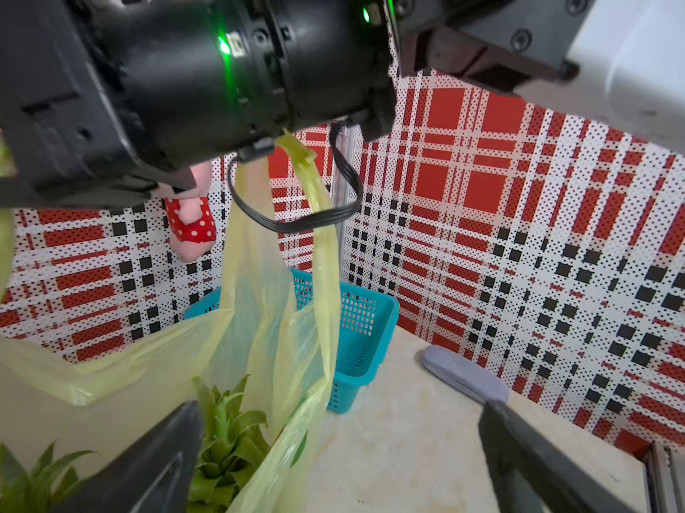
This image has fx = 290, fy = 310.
**I'd like the distance from the camera to the pineapple leaves @ 236,431. No need to be exact. Reply in plain English.**
Estimated at 233 millimeters.

**distance camera the point at 660,437
No need to be exact. Reply in plain English.**
The point at 660,437 sits about 483 millimeters away.

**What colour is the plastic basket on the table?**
Turquoise blue

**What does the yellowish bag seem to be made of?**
It seems to be made of thin, translucent plastic.

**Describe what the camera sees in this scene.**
A robot arm with small green lights reaches over a pale tabletop, with dark gripper fingers at the bottom of the view. On the left is an open plastic bag with spiky green leaves showing in it, and a basket sits behind it. Patterned red, white and black sheets form the backdrop, with a pink plush toy hanging in front on the left.

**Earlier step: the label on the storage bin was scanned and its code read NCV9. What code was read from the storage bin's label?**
NCV9

